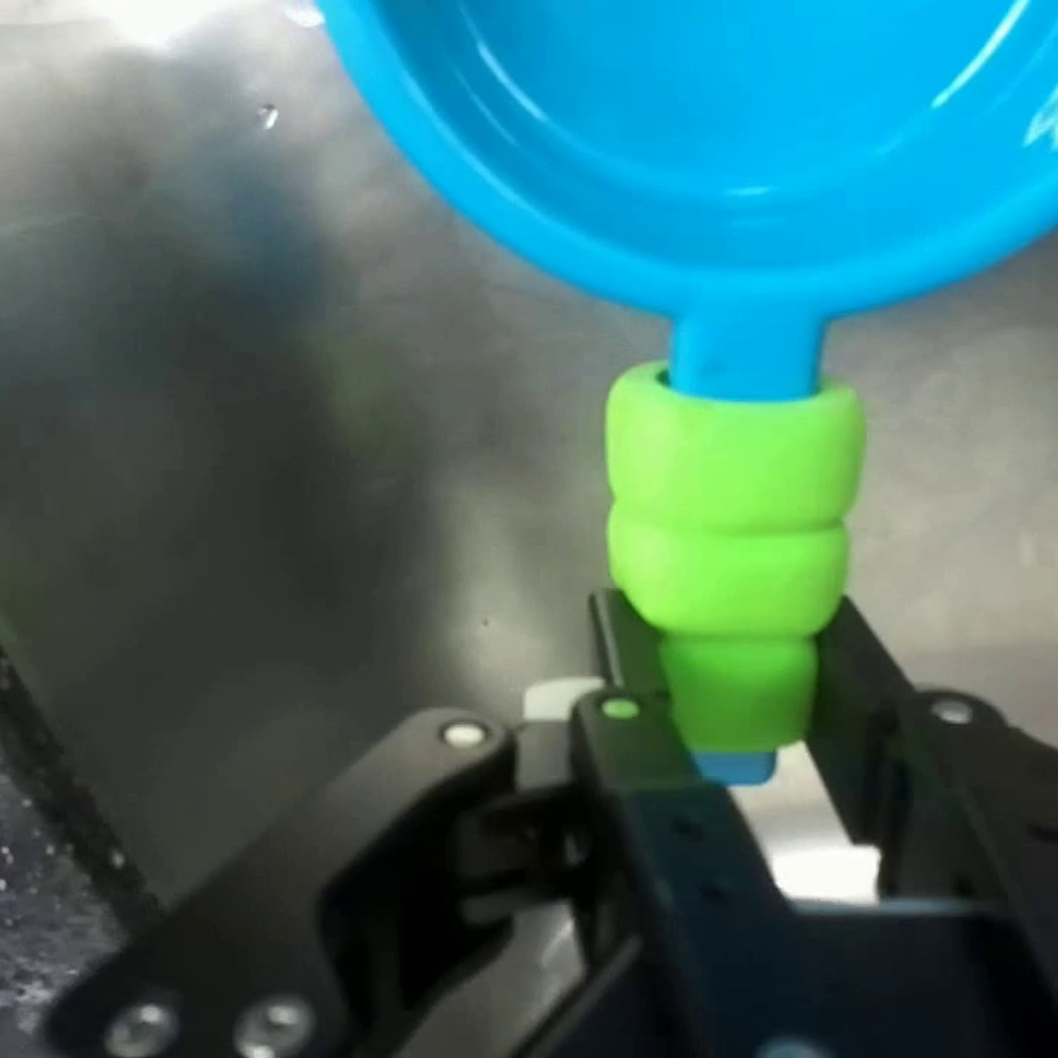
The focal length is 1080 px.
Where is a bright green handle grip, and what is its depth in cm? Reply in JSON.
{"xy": [731, 472], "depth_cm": 14.7}
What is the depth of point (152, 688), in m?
0.20
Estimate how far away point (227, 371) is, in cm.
25.3
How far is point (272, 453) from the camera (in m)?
0.26
